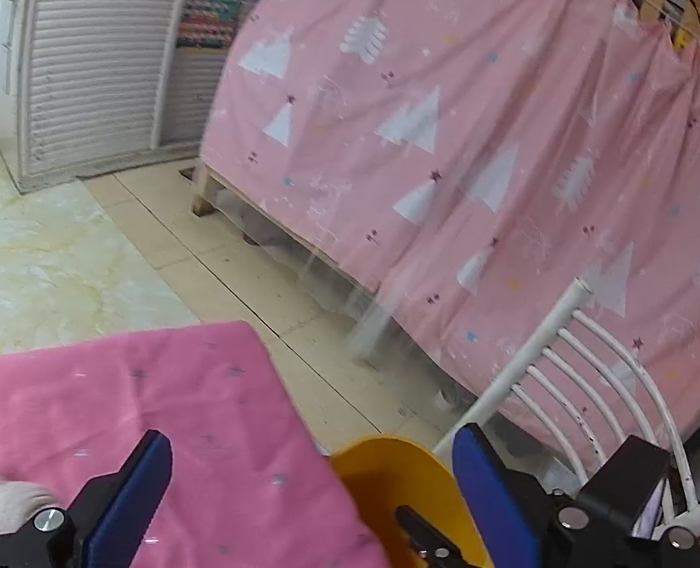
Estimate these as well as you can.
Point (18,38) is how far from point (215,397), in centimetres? 177.0cm.
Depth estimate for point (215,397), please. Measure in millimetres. 284mm.
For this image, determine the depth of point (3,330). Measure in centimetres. 97.3cm.
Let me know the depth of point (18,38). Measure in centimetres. 105.9cm.
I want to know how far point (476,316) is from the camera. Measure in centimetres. 115.8cm.
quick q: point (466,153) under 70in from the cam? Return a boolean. True
